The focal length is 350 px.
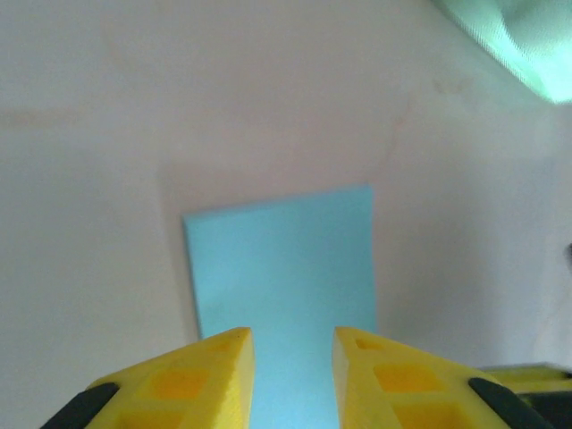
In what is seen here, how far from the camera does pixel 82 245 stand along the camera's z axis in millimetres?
114

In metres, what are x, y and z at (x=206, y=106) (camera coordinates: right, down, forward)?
(-0.030, -0.041, 0.133)

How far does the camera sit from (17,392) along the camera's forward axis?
4.27 inches

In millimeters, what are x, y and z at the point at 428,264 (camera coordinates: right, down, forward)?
(89, 31, 218)

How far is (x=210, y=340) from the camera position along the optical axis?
0.268 feet

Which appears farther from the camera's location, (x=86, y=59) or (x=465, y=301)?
(x=465, y=301)

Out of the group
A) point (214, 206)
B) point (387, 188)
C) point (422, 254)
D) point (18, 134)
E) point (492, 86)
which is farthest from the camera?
point (492, 86)

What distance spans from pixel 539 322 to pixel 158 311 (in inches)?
13.52

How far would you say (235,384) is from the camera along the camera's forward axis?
0.069 m

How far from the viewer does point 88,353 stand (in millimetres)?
118

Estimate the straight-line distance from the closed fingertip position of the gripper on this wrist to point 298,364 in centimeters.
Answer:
8.4

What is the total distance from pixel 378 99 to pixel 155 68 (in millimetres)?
111

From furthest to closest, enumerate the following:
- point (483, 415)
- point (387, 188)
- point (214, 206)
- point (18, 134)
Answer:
point (387, 188) > point (214, 206) > point (18, 134) > point (483, 415)

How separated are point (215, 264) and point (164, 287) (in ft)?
0.070

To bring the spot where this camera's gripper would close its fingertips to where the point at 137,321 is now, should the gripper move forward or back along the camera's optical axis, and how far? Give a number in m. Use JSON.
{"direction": "forward", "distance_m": 0.032}

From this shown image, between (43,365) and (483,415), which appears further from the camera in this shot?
(43,365)

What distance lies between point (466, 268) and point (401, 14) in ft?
0.549

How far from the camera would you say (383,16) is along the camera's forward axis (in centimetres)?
17.8

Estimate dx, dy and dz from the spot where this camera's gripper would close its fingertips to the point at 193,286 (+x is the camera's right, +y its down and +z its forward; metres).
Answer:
(-0.038, -0.007, 0.043)

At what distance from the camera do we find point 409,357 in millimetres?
72

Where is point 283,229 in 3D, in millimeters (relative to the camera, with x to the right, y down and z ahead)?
(-1, 7, 157)

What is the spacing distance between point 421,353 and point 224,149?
0.327 ft

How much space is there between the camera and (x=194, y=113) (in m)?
0.130

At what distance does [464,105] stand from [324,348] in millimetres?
173

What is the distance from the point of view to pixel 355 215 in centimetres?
18.0

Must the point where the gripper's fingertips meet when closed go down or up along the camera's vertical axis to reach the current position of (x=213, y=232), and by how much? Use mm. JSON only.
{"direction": "up", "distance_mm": 27}

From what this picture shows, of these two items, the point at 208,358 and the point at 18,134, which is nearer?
the point at 208,358
